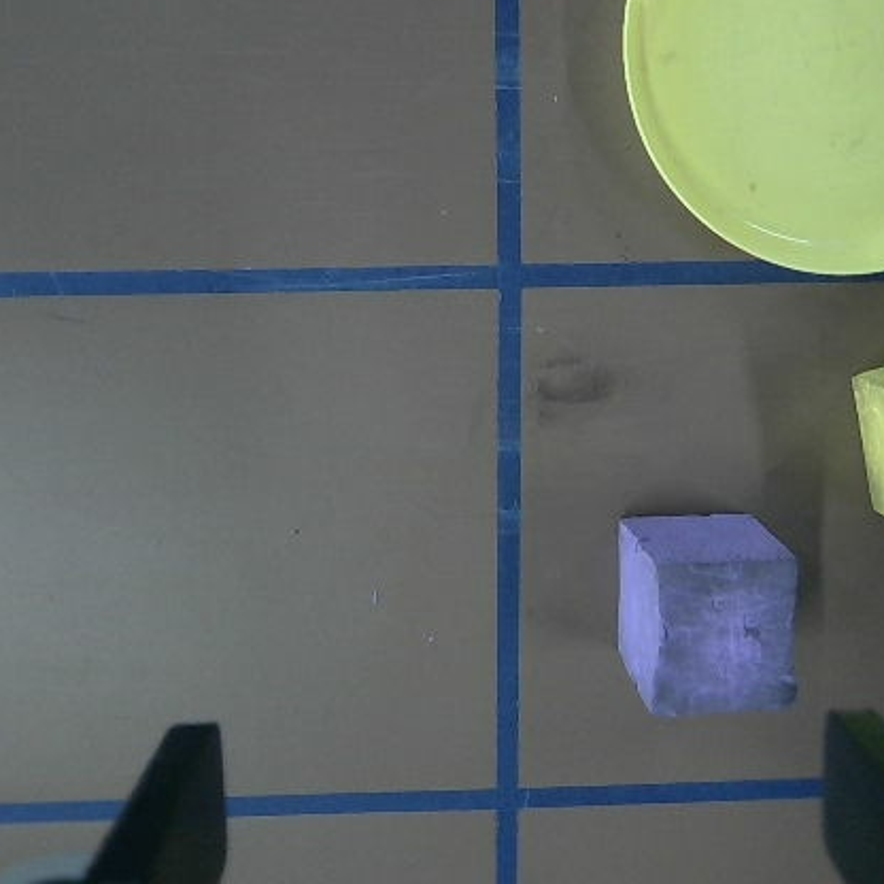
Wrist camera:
### How wide do my fingers need to spread to hold the purple block? I need it in meters. Just the number.
0.08

### Give the depth of the purple block relative to the camera. I need it in meters. Just the number.
0.38

### Where along the depth axis is the plate, counting from the camera? I need it in meters. Just the number.
0.40

